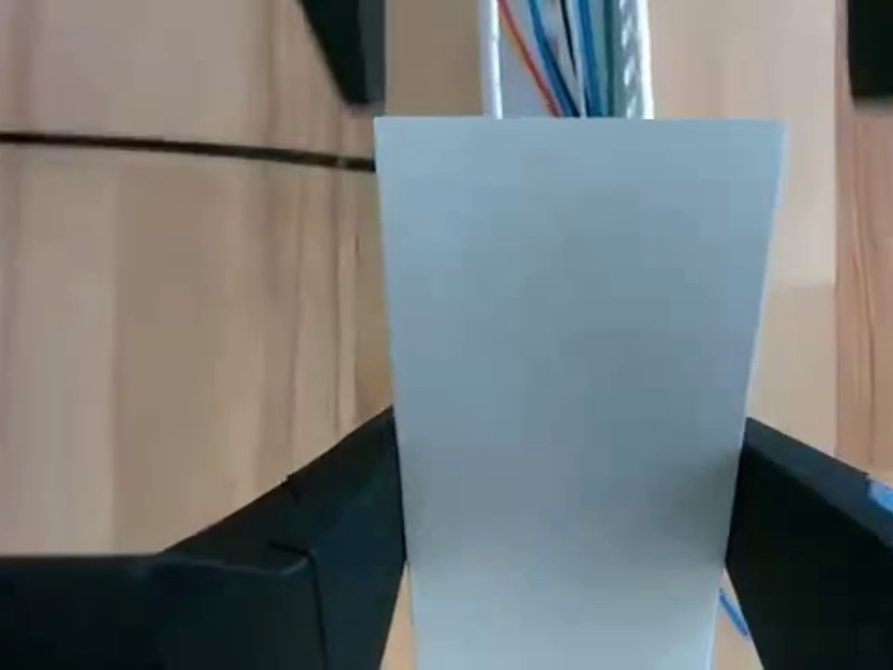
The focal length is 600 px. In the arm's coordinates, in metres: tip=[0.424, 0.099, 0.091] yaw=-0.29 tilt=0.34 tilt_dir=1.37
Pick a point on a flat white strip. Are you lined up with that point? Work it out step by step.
Flat white strip: at (575, 373)
Where the gripper would land: (577, 437)
Error right in the picture ≈ -0.002 m
Error up in the picture ≈ 0.014 m
Picture right, in the arm's axes = (cos(yaw), sin(yaw)) = (cos(-0.29), sin(-0.29)) = (0.958, -0.286)
Picture up, in the arm's axes = (-sin(yaw), cos(yaw)) = (0.286, 0.958)
Move = error right · picture right + error up · picture up = -0.002 · (0.958, -0.286) + 0.014 · (0.286, 0.958) = (0.002, 0.014) m
New position = tip + move = (0.424, 0.099) + (0.002, 0.014) = (0.426, 0.113) m
Distance to move = √(0.002² + 0.014²) = 0.014 m
Lined up (within 0.02 m)? 0.014 < 0.02, so yes
